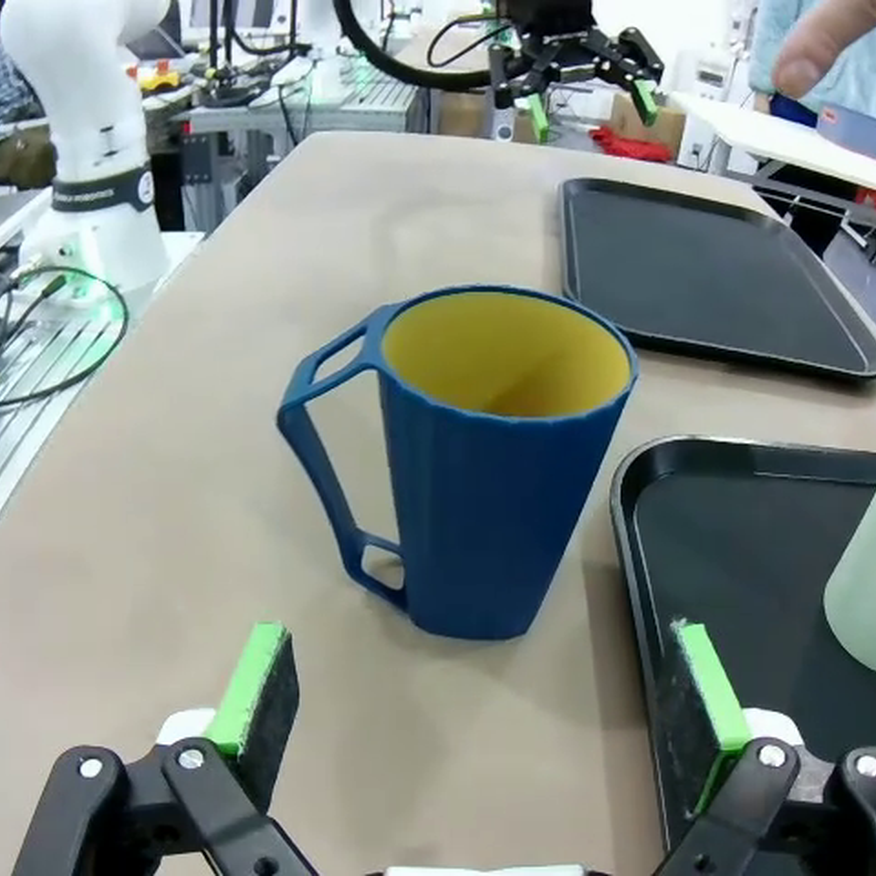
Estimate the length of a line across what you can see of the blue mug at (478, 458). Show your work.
Actual size ~ 9.9 cm
Edge pixels: (291, 380), (584, 502)
Size in the image = sqrt((584 - 291)**2 + (502 - 380)**2) = 317 px
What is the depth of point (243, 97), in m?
1.601
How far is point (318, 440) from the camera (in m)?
0.214
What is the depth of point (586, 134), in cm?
414.8
